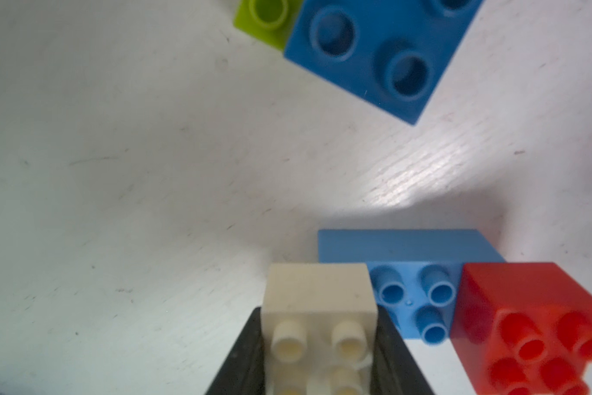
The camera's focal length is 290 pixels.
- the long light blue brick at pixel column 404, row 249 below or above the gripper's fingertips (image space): Above
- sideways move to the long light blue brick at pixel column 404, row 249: Right 2.8 centimetres
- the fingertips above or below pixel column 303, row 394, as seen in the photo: Above
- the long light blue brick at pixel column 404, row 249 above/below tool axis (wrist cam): Up 1.7 centimetres
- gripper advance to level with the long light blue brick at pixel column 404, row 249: 1.3 centimetres
